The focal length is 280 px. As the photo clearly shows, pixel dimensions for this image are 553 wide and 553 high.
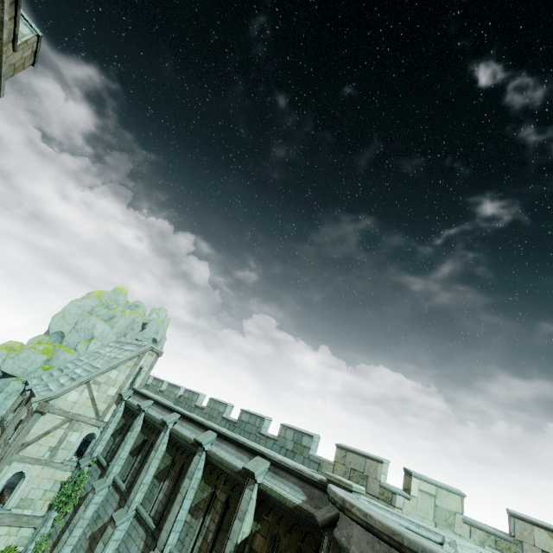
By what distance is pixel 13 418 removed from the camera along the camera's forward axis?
19.8 metres

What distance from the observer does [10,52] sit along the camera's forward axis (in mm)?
6402

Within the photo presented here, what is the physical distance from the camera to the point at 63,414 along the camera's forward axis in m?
18.3

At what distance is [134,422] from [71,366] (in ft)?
34.6

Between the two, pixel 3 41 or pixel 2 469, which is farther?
pixel 2 469

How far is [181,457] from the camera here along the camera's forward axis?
1398cm

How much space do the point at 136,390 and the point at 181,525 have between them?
11.3 m

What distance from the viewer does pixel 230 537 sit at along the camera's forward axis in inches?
380

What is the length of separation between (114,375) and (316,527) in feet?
59.8

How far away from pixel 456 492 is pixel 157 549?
12209 millimetres

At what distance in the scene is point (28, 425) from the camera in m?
17.1

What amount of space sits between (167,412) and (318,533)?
11.5 metres

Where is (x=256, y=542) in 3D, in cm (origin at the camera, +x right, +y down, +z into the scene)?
(-69, 908, 945)

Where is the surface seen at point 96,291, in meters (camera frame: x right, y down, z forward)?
(-25.51, 2.14, 39.16)

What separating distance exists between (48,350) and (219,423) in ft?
79.6

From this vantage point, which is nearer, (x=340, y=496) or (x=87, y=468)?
(x=340, y=496)

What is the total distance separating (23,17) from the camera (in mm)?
6551

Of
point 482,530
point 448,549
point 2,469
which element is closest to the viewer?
point 448,549

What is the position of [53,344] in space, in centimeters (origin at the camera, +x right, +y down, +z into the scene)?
(-2661, 808, 3294)

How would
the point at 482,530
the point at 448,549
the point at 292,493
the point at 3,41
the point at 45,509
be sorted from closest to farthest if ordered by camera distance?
the point at 3,41 → the point at 448,549 → the point at 292,493 → the point at 482,530 → the point at 45,509

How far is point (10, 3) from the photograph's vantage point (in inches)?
210

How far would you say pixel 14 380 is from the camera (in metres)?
27.3
